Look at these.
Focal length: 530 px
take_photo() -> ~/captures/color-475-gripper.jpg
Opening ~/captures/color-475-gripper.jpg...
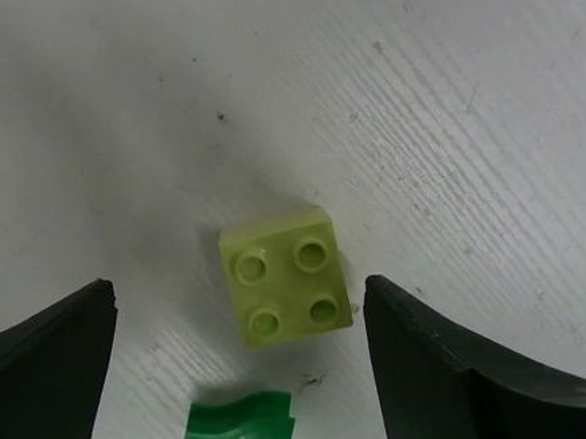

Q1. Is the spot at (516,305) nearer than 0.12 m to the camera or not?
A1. No.

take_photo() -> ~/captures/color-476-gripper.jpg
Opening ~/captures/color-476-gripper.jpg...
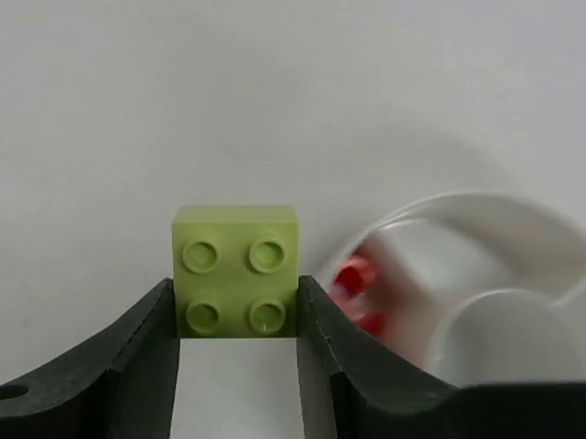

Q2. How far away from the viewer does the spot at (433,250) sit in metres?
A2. About 0.320 m.

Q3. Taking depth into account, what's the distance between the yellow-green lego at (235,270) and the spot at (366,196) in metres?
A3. About 0.208 m.

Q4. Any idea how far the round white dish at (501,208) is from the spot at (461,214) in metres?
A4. About 0.024 m.

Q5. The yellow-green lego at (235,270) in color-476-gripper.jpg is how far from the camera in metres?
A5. About 0.131 m.

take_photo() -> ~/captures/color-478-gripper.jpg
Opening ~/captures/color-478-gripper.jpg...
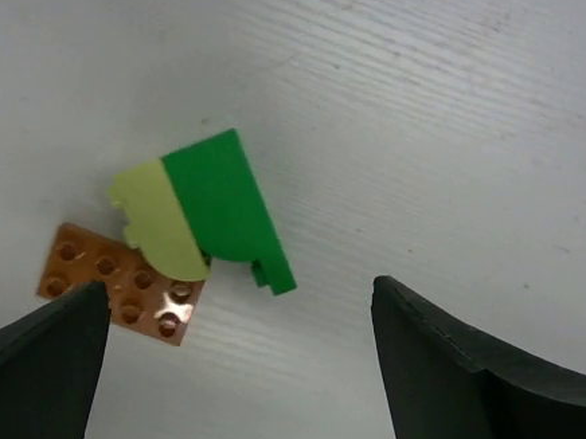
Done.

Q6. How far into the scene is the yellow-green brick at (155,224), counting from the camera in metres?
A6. About 0.189 m.

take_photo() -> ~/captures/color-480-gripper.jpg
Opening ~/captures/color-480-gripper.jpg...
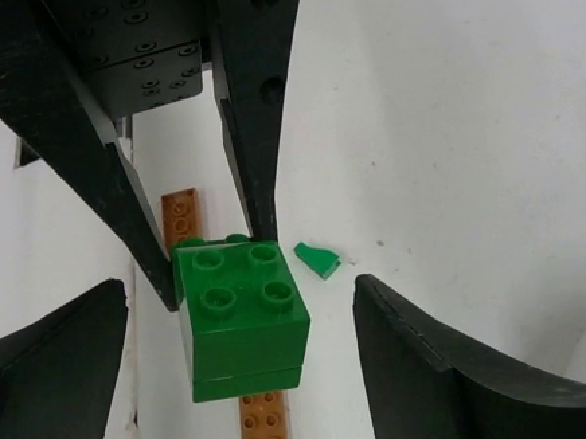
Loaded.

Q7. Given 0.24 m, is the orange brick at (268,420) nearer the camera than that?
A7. No.

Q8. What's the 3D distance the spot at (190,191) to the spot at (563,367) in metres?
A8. About 0.312 m.

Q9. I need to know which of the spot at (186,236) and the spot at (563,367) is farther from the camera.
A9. The spot at (186,236).

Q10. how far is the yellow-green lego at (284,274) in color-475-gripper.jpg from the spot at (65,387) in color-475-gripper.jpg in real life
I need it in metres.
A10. About 0.061 m.

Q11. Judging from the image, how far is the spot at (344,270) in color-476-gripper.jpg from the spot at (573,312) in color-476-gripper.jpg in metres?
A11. About 0.104 m.

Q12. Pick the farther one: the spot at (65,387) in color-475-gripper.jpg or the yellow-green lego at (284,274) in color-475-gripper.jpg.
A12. The yellow-green lego at (284,274) in color-475-gripper.jpg.

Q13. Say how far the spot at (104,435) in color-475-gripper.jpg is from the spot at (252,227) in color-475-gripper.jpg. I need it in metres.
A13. About 0.087 m.

